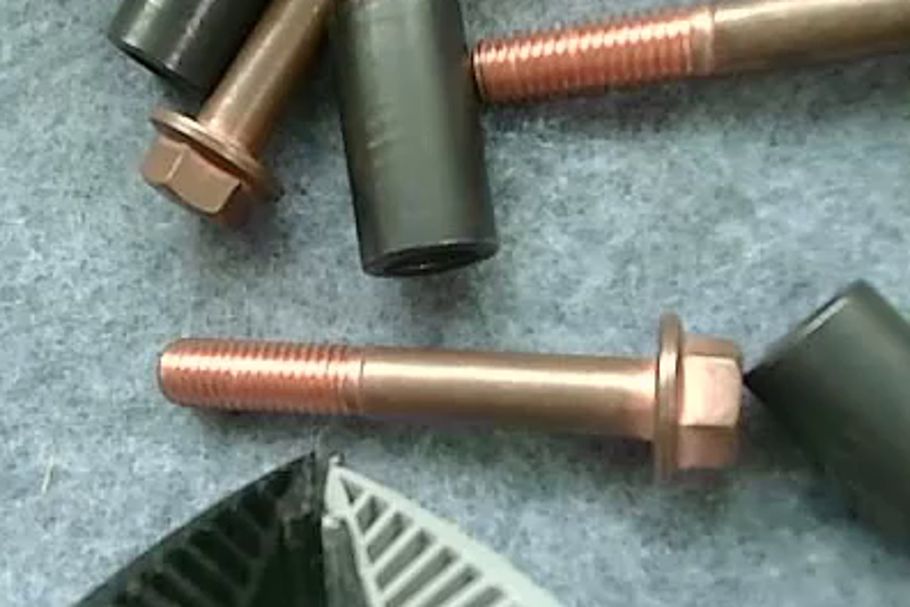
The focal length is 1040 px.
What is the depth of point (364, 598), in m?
0.103
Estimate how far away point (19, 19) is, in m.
0.161
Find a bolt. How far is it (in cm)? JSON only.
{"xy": [451, 385], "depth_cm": 13.2}
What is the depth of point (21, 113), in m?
0.159
